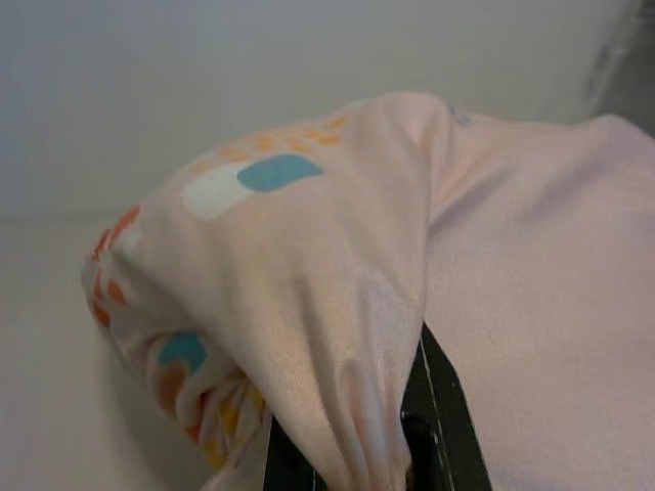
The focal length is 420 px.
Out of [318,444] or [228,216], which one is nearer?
[318,444]

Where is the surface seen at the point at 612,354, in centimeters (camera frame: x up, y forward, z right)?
(-3.0, 11.3, 7.7)

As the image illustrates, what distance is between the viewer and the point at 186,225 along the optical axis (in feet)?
0.336

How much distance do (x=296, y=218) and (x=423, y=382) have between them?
4.1 cm

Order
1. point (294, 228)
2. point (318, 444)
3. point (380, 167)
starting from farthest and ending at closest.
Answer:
1. point (380, 167)
2. point (294, 228)
3. point (318, 444)

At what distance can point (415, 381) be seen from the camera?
70 millimetres

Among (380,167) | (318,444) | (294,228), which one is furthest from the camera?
(380,167)

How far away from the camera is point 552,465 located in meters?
0.092

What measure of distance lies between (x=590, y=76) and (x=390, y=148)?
1.120 m

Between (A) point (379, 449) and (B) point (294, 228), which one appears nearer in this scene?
(A) point (379, 449)

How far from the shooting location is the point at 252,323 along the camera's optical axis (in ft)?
0.235

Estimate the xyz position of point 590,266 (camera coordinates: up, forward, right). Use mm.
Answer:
(-7, 136, 85)

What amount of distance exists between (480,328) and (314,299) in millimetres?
63

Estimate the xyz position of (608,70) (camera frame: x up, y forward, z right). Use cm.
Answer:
(41.6, 99.3, 66.4)

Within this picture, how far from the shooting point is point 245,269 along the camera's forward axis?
8.2cm

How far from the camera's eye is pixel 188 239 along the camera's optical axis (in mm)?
98

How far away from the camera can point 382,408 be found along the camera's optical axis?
0.064 m

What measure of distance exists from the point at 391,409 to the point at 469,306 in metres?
0.062

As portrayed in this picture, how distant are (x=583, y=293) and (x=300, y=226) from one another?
0.313 feet

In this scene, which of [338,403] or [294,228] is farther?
[294,228]

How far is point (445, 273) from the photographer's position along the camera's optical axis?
12.5cm

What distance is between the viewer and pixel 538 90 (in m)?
0.989

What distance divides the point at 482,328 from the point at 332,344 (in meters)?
0.064
